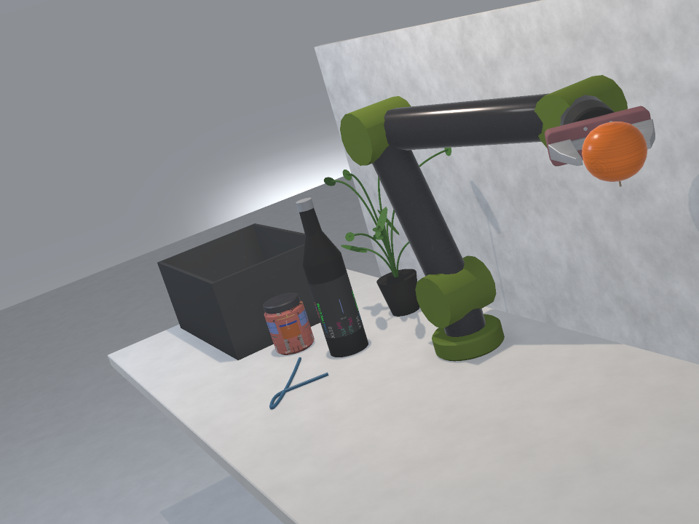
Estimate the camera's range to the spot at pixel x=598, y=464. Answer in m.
It's about 1.17 m away.
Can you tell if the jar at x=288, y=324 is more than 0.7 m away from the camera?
Yes.
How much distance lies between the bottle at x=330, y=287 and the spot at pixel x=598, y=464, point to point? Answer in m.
~0.68 m
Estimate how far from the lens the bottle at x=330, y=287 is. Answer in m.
Approximately 1.72 m.
